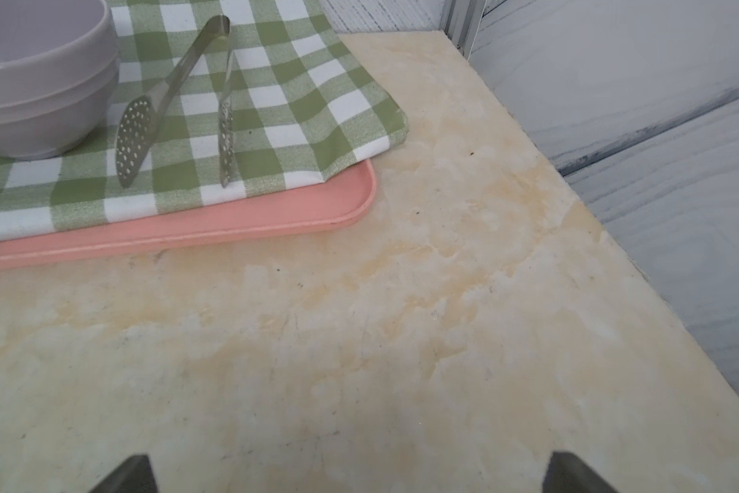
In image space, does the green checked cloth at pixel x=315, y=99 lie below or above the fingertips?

In the 2D image, the green checked cloth at pixel x=315, y=99 is above the fingertips.

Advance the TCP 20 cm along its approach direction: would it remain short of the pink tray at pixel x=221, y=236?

Nope

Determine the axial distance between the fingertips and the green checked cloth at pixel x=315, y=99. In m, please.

The green checked cloth at pixel x=315, y=99 is 0.220 m ahead.

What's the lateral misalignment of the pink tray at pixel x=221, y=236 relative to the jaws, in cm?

6.9 cm to the left.

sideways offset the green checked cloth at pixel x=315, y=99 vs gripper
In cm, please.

2.9 cm to the left, more or less.

